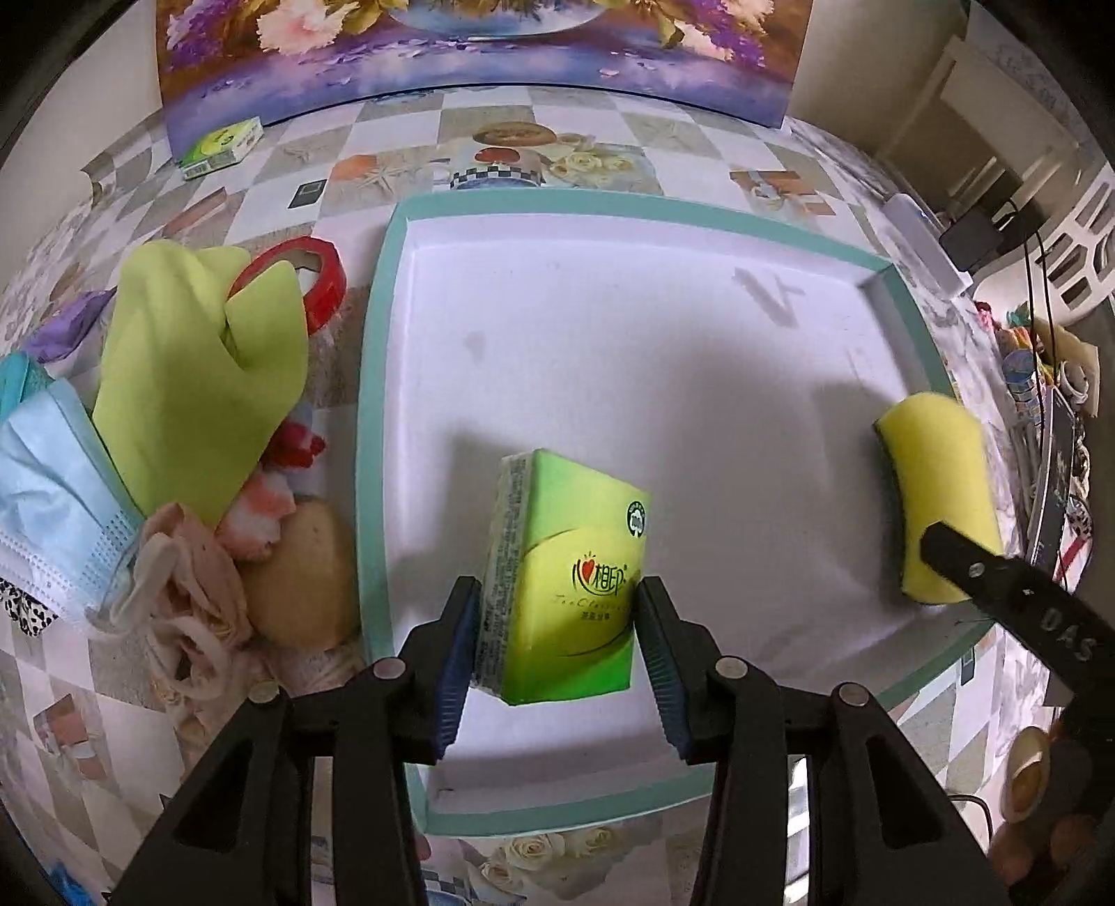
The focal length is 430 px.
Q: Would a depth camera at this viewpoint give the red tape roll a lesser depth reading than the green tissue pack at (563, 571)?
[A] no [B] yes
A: [A] no
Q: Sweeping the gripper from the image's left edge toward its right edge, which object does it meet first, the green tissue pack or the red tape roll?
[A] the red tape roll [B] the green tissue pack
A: [A] the red tape roll
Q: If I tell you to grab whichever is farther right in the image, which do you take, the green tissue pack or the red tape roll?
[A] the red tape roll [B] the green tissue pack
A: [B] the green tissue pack
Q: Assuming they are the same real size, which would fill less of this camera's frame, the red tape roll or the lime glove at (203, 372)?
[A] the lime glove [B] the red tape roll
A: [B] the red tape roll
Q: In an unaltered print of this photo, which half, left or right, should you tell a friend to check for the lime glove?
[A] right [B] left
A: [B] left
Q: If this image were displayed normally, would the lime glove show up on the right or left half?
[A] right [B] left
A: [B] left
